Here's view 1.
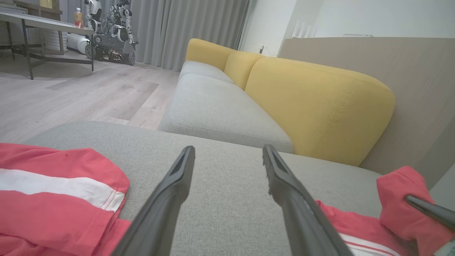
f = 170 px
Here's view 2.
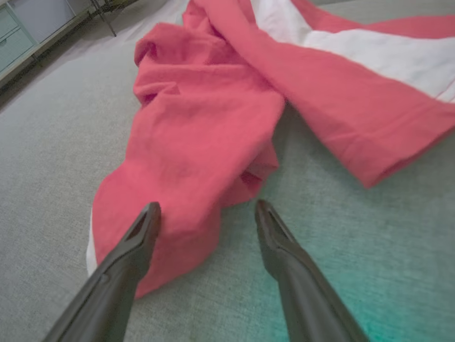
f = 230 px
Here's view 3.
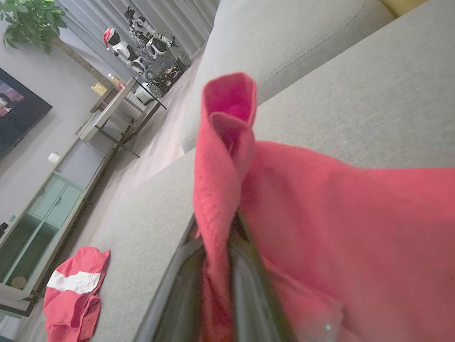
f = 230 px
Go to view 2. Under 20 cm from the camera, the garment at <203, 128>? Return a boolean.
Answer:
true
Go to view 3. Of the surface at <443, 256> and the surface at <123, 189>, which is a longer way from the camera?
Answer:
the surface at <123, 189>
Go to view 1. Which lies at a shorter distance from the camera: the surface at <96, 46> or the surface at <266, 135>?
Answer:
the surface at <266, 135>
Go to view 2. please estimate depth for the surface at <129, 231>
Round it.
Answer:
approx. 8 cm
